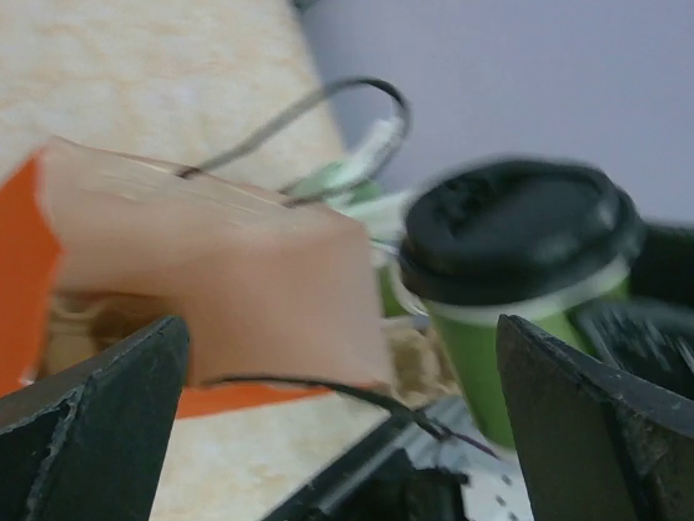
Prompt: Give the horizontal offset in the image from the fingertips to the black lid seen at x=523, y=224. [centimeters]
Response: Right by 6.5 cm.

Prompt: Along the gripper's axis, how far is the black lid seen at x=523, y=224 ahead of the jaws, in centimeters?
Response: ~4.9 cm.

